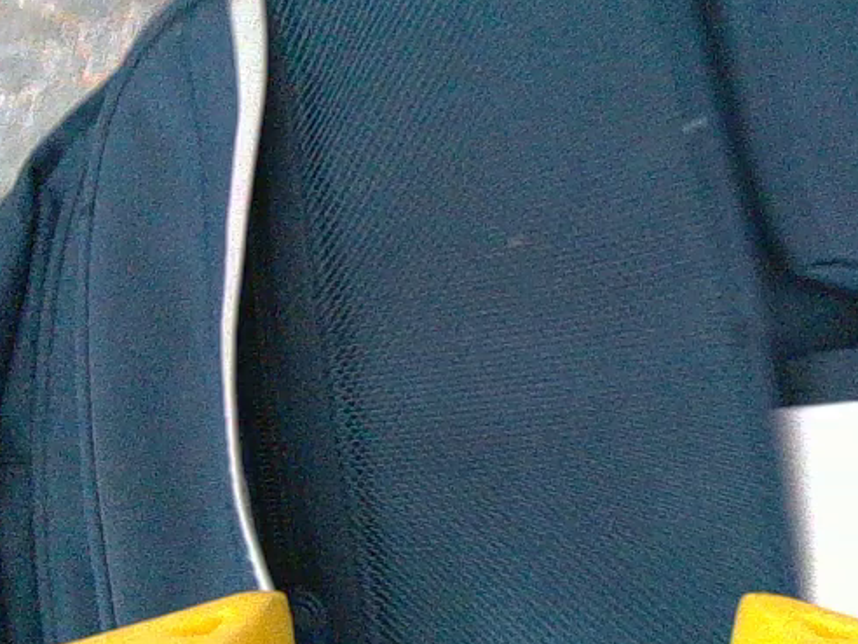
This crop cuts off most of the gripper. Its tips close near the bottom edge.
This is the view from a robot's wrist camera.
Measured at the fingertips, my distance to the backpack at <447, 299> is 8 cm.
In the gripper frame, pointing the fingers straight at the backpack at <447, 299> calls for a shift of 1 cm left and 2 cm up.
